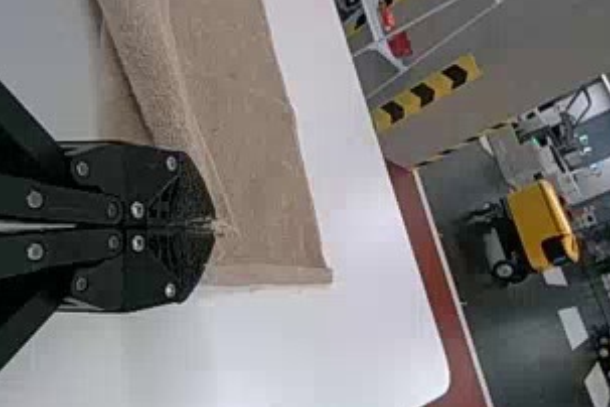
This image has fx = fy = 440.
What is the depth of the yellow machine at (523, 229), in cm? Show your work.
True size: about 73.9 cm
Edges: (509, 195), (541, 271)
Size in pixels = sqrt((541 - 509)^2 + (271 - 195)^2) = 82 px
Depth = focal length * true size / size in pixels = 440 * 73.9 / 82 = 396.5 cm
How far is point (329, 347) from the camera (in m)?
0.399
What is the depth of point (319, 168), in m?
0.510
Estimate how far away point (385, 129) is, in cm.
246.4
